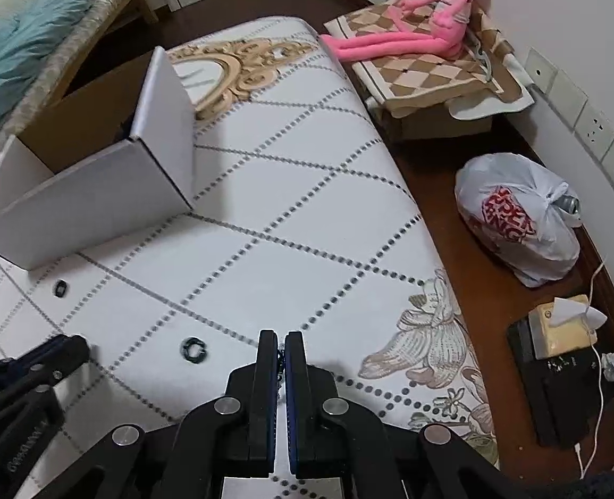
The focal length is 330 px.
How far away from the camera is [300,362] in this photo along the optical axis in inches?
3.85

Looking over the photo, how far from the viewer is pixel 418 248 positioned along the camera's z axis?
166mm

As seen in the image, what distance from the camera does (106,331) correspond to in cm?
17.2

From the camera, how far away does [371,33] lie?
0.66m

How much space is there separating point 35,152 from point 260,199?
0.812 ft

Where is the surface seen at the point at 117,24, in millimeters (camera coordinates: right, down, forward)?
(-1291, -1615, 1616)

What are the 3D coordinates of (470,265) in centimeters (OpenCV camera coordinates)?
(32.8, 3.0, 60.1)

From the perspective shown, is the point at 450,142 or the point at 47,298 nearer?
the point at 47,298

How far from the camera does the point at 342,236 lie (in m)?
0.18

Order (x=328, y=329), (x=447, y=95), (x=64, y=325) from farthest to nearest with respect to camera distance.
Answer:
(x=447, y=95), (x=64, y=325), (x=328, y=329)

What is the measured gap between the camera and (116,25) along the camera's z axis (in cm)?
162.5

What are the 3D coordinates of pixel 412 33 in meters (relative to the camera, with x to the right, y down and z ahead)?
(0.257, -0.503, 0.621)

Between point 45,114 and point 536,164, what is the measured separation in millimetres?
736

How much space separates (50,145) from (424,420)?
36.2 centimetres

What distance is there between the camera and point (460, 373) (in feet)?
0.44

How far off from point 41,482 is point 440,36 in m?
0.92

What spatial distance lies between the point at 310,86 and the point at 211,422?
25.0 centimetres

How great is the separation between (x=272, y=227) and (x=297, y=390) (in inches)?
4.51

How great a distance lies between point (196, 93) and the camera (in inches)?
10.71

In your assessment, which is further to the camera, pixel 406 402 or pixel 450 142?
pixel 450 142

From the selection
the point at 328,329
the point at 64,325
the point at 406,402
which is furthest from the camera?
the point at 64,325

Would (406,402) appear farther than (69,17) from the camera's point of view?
No

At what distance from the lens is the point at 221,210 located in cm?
19.9
